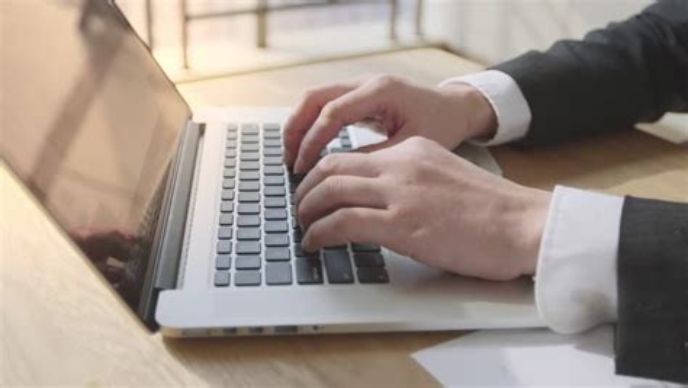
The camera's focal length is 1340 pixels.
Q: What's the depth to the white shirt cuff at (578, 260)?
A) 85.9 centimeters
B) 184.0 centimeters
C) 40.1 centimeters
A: A) 85.9 centimeters
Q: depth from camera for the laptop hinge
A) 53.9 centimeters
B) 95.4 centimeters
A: B) 95.4 centimeters
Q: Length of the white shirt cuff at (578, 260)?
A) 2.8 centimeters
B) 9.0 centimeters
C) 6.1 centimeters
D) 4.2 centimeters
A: B) 9.0 centimeters
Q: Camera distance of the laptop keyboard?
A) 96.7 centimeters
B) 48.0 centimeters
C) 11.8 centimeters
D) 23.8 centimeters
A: A) 96.7 centimeters
